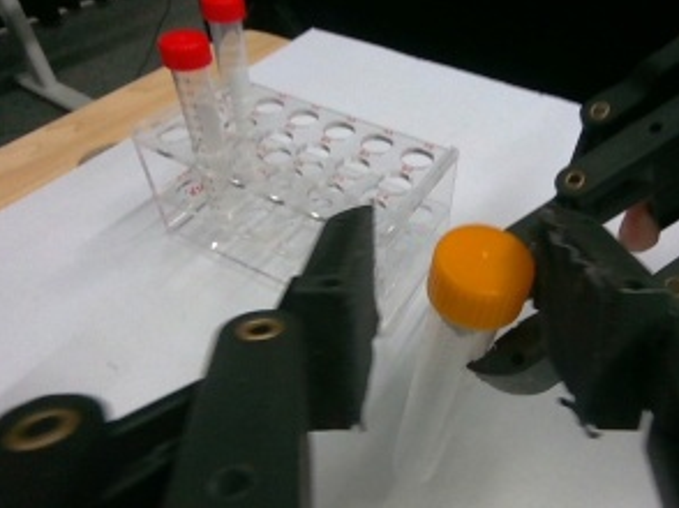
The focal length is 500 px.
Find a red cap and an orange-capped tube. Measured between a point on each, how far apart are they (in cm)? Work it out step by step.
Red cap: at (185, 42), depth ≈ 21.7 cm
Orange-capped tube: at (481, 273), depth ≈ 10.0 cm
Offset across the image ≈ 14.4 cm
Depth offset = 21.7 - 10.0 = 11.7 cm
Distance = sqrt(offset across the image^2 + depth offset^2) = sqrt(14.4^2 + 11.7^2) = 18.6 cm
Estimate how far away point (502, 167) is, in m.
0.374
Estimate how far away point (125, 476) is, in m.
0.062
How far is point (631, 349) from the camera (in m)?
0.072
